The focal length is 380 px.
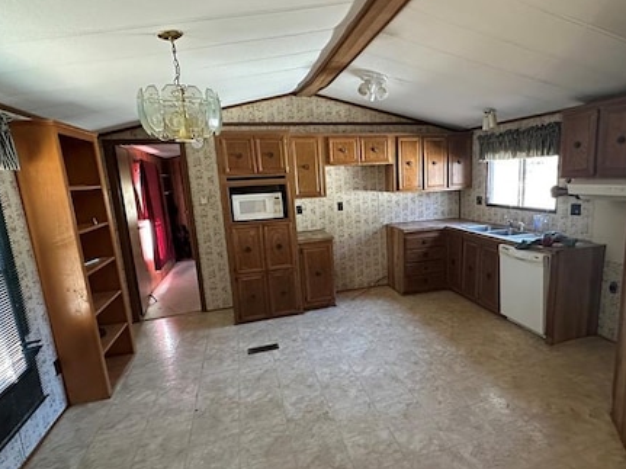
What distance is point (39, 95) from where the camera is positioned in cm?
265

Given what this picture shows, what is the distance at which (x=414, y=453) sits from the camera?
2.02 metres

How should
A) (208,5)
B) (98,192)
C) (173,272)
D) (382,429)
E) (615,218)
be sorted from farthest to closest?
(173,272) → (98,192) → (615,218) → (382,429) → (208,5)

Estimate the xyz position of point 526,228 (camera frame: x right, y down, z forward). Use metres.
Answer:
(2.38, -0.06, 3.91)

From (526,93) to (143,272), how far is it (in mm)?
4796

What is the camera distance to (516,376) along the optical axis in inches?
103

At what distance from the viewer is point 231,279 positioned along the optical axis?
4.13 m

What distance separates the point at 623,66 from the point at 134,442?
3.92 m

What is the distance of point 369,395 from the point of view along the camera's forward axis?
262cm

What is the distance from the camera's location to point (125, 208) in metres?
4.69

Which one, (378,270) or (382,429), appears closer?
(382,429)

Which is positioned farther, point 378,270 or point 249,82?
point 378,270

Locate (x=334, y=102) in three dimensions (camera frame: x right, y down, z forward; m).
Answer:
(0.31, -1.63, 4.77)

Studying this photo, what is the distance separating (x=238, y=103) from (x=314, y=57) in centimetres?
166

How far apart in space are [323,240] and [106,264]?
80.9 inches

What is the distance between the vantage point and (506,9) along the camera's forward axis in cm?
191

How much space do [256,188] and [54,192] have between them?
1.76 meters

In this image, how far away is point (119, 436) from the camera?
2539mm

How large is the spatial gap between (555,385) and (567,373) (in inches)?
8.4

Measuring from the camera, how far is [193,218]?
15.3 feet

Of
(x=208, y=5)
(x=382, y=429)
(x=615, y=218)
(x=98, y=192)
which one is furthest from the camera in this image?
(x=98, y=192)

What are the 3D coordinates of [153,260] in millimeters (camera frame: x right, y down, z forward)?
(-2396, 422, 6254)

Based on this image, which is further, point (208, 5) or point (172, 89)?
point (172, 89)
